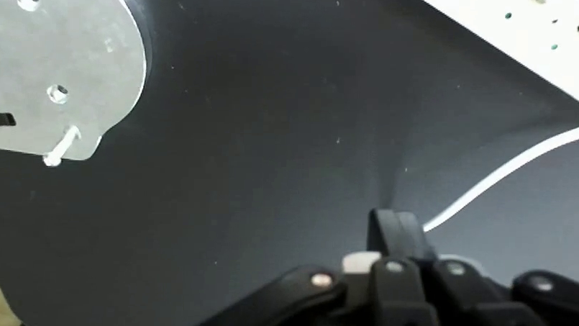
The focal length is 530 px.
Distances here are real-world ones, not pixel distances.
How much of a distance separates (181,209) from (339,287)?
1.254 feet

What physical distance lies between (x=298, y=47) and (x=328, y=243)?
0.637 ft

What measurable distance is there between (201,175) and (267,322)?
1.206 ft

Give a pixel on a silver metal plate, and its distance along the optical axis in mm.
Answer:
[75, 34], 375 mm

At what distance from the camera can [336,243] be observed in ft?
1.64

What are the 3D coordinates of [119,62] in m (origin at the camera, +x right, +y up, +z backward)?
(-0.121, 0.072, -0.385)

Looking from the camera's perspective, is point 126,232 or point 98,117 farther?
point 126,232

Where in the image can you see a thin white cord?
[499,173]

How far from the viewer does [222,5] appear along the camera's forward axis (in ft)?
1.25

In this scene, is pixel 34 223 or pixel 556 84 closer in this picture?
pixel 556 84

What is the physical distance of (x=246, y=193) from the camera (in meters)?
0.47

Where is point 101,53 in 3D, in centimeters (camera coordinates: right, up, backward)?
(-13.3, 7.7, -38.2)

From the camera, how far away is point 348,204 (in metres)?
0.47

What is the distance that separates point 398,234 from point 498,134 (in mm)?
314

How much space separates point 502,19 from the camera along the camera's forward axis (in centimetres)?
35.1

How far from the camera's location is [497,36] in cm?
35.3

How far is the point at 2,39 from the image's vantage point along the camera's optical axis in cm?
38.2

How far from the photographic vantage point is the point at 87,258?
0.52 metres
